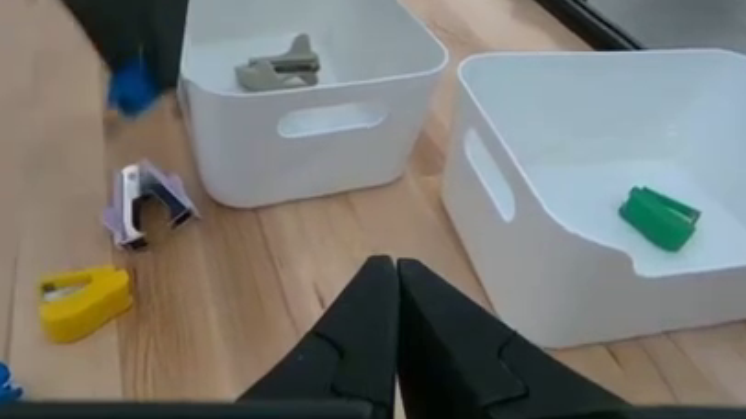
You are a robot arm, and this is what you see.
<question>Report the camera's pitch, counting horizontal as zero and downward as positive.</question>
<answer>Approximately 44 degrees.</answer>
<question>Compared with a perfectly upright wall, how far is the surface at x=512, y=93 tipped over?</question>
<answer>Approximately 3 degrees.</answer>
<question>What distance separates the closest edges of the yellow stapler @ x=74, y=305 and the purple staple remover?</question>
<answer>Approximately 1.0 inches.</answer>
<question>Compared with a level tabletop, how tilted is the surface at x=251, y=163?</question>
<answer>Approximately 85 degrees.</answer>
